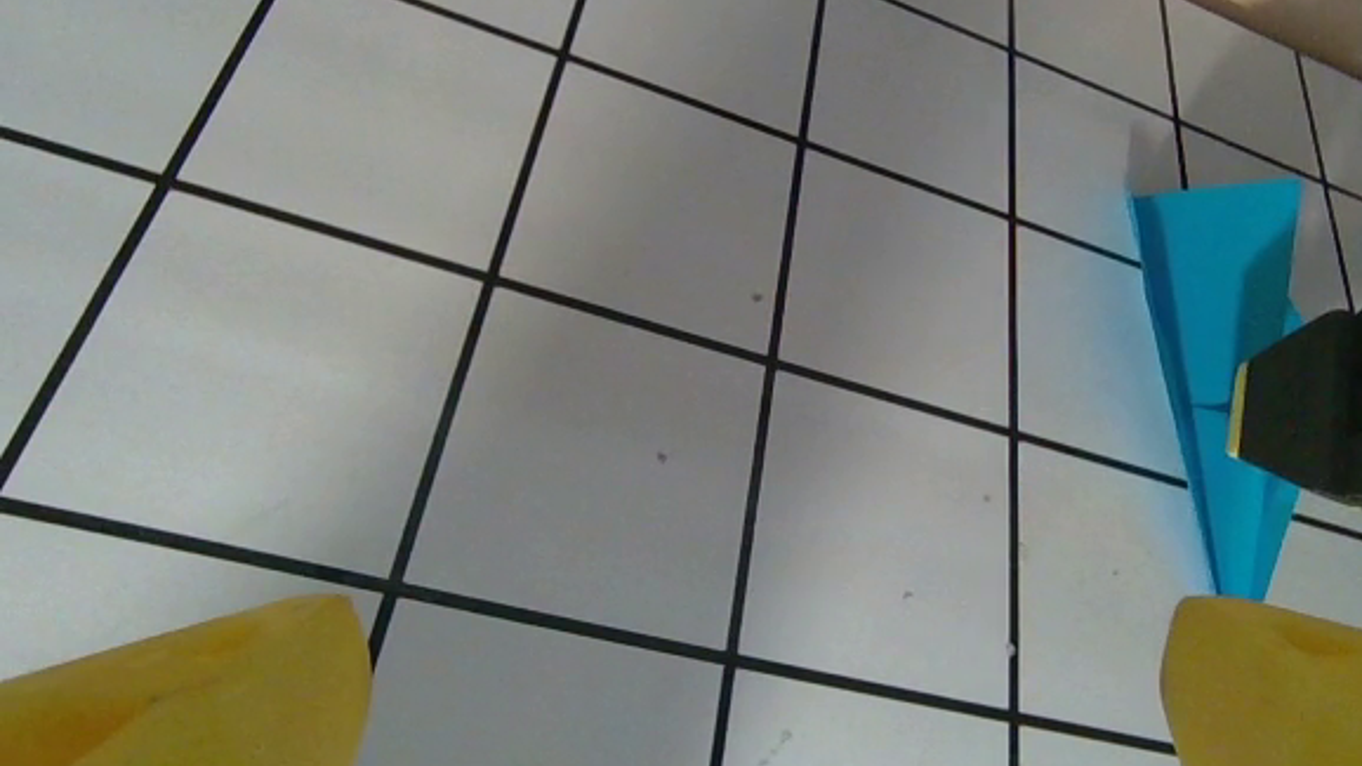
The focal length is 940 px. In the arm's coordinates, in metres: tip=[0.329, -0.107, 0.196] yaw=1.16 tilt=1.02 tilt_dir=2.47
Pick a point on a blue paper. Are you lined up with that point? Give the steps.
Blue paper: pixel (1217, 243)
Spot straight below the gripper: (486, 744)
Error right in the picture: about 0.273 m
Error up in the picture: about 0.199 m
Picture right, in the arm's axes = (cos(yaw), sin(yaw)) = (cos(1.16), sin(1.16)) = (0.399, 0.917)
Picture up, in the arm's axes = (-sin(yaw), cos(yaw)) = (-0.917, 0.399)
Move = error right * picture right + error up * picture up = 0.273 * (0.399, 0.917) + 0.199 * (-0.917, 0.399) = (-0.074, 0.330) m
Goal = tip + move = (0.329, -0.107) + (-0.074, 0.330) = (0.255, 0.223) m
Distance to move = sqrt((-0.074)^2 + 0.330^2) = 0.338 m
Lined up (within 0.02 m)? 0.338 >= 0.02, so no
